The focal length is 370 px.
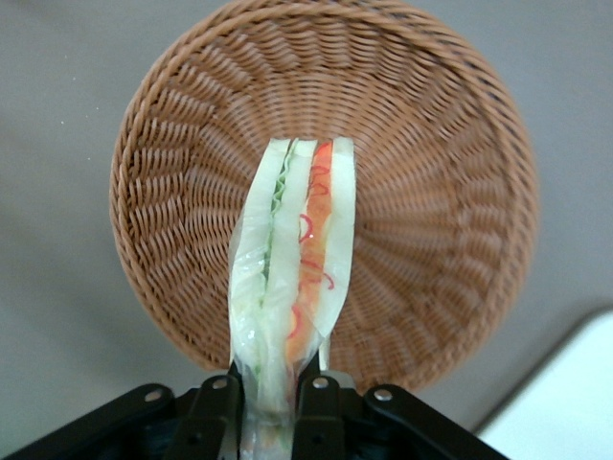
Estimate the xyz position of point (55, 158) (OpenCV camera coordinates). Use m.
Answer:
(-0.225, -0.068, 0.327)

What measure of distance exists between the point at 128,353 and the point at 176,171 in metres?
0.20

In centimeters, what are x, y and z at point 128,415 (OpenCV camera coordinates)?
(-4.9, 4.9, 10.0)

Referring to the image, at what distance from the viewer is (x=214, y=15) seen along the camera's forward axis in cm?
22.7

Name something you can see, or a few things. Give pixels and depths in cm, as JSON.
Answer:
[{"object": "basket", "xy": [431, 192], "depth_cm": 27.7}, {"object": "sandwich", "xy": [292, 260], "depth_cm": 14.4}]

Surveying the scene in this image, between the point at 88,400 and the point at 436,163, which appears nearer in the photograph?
the point at 436,163

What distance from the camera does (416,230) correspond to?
0.28m

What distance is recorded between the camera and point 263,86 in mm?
276

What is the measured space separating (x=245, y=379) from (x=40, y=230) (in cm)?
32.4

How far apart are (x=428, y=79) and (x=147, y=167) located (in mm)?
205

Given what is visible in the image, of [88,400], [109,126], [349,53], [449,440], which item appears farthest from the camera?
[88,400]

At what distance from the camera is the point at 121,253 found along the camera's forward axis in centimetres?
28.0

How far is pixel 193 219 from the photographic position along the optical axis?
0.31 meters

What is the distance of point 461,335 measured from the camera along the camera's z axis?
10.22 inches

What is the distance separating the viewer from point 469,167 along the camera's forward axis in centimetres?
25.7

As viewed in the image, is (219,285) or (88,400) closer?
(219,285)

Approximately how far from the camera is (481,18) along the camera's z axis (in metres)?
0.26

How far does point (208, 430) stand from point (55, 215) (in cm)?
33.5
